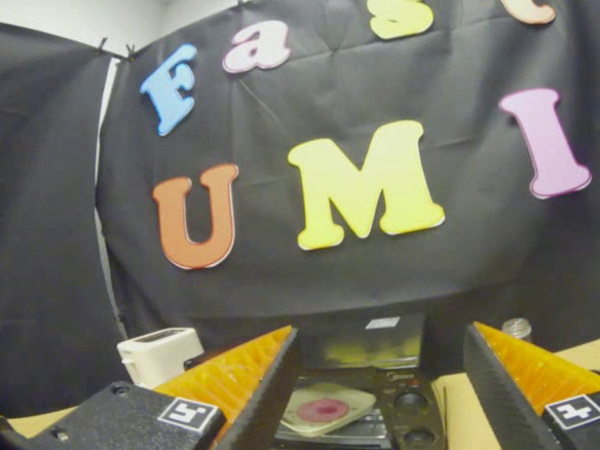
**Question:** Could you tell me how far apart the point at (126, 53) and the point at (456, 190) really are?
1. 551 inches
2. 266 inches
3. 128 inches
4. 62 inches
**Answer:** 4. 62 inches

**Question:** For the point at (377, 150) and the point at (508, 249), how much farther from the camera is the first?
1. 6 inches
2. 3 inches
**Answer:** 1. 6 inches

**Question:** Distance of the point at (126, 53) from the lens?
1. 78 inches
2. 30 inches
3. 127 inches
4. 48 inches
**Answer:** 4. 48 inches

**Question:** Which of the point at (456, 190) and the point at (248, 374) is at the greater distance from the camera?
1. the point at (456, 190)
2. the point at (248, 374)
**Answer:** 1. the point at (456, 190)

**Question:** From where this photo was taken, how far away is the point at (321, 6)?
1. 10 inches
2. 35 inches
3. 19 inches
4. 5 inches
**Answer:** 2. 35 inches

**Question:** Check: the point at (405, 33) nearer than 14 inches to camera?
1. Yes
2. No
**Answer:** 2. No

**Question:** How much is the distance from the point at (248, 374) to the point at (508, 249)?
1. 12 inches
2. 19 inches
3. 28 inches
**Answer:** 3. 28 inches

